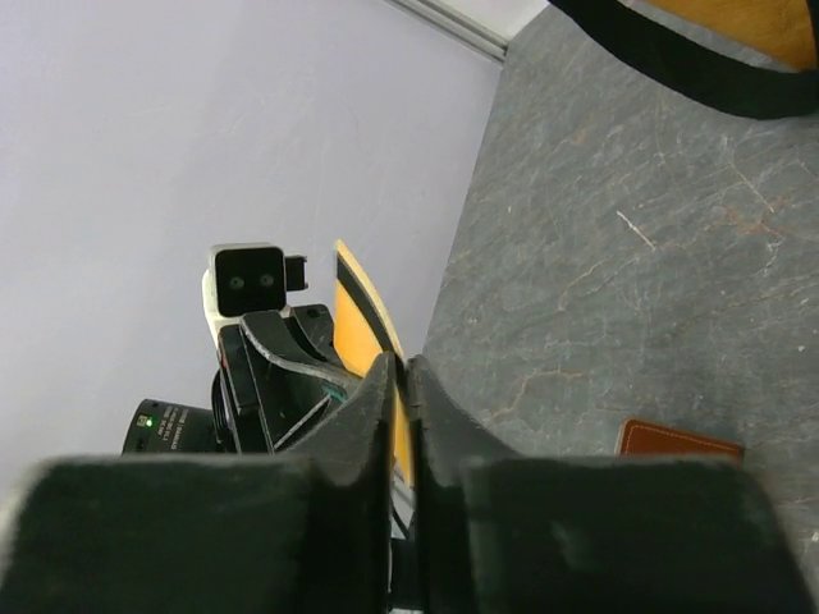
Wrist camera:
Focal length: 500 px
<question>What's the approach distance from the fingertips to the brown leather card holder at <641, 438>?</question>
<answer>Approximately 6.7 centimeters</answer>
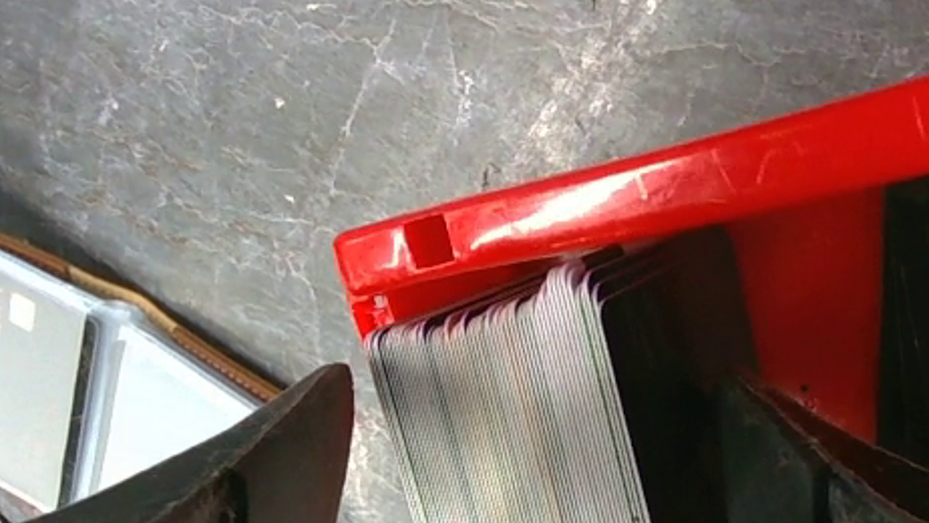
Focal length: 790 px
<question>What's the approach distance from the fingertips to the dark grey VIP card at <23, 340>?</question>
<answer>Approximately 6.8 centimeters</answer>
